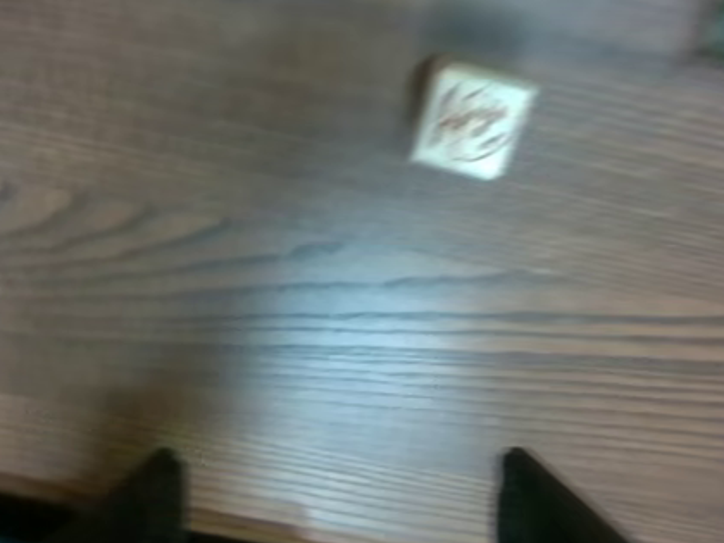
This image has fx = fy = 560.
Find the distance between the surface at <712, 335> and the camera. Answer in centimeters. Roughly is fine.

24 cm

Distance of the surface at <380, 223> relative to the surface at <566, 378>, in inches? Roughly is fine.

4 in

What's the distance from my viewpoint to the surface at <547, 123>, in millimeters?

207 mm

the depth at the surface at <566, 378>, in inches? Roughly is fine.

10 in

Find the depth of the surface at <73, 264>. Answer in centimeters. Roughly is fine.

24 cm

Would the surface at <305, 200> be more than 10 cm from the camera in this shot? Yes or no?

yes

